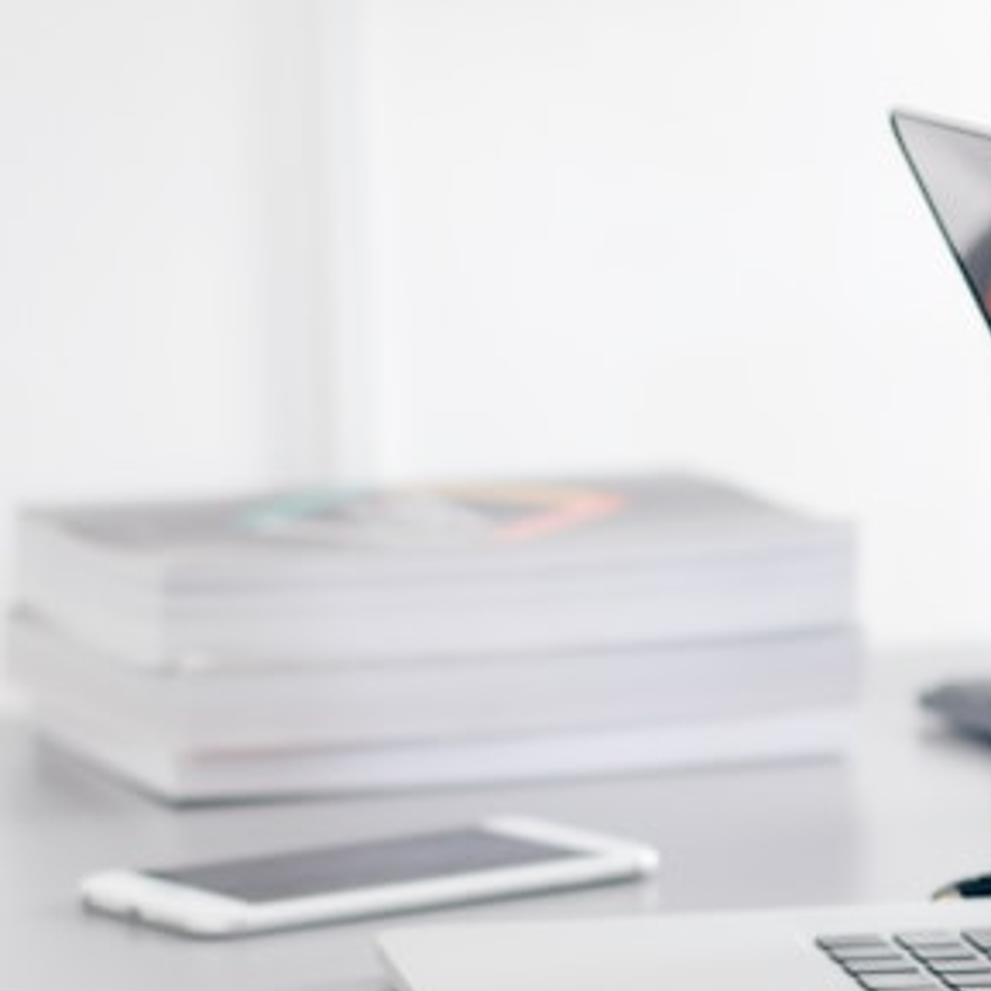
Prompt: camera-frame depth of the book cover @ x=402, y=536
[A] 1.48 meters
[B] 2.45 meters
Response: A

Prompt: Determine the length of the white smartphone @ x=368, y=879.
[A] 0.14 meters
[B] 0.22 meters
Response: A

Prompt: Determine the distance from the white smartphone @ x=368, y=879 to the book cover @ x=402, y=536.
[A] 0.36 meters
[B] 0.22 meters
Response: B

